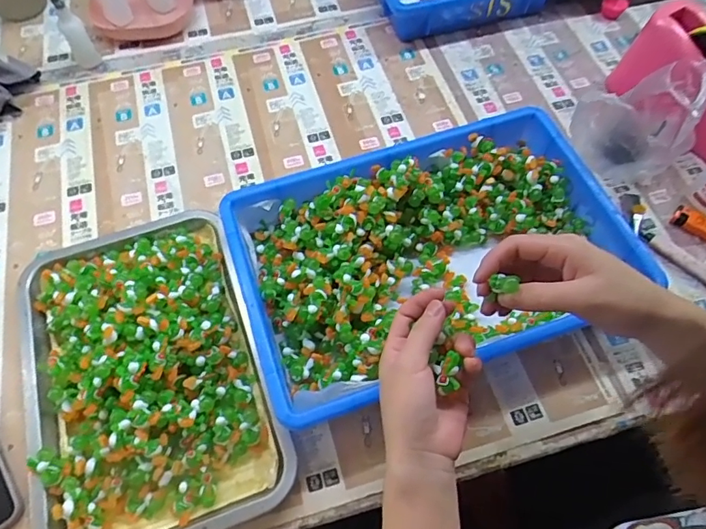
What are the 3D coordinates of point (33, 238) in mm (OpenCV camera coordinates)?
(-355, -29, 555)

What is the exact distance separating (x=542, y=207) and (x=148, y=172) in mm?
454

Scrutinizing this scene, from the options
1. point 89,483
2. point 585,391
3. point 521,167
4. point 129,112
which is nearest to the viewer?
point 89,483

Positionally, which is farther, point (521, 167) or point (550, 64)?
point (550, 64)

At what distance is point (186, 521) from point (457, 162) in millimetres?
429

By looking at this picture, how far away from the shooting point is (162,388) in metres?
0.440

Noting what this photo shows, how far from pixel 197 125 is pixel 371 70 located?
0.242 meters

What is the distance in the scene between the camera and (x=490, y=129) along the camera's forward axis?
1.800 ft

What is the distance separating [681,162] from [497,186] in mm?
228

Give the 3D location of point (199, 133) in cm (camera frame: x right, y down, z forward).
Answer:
(-19.1, -16.3, 62.2)

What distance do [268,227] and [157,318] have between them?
0.154m

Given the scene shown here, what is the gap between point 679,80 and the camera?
0.542 m

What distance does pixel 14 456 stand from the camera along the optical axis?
0.444 m

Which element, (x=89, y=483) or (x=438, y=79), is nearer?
(x=89, y=483)

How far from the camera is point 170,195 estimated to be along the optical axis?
58.0cm

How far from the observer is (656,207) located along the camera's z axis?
0.565 metres

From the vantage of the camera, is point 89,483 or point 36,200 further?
point 36,200

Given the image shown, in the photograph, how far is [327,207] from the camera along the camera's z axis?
19.77 inches

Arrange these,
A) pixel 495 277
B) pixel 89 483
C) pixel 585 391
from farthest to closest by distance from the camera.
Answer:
pixel 585 391, pixel 89 483, pixel 495 277

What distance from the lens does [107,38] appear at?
692 millimetres

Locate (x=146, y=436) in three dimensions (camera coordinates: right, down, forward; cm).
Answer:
(-16.9, 14.0, 40.8)

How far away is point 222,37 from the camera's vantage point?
2.312 ft

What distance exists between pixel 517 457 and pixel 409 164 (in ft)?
0.979
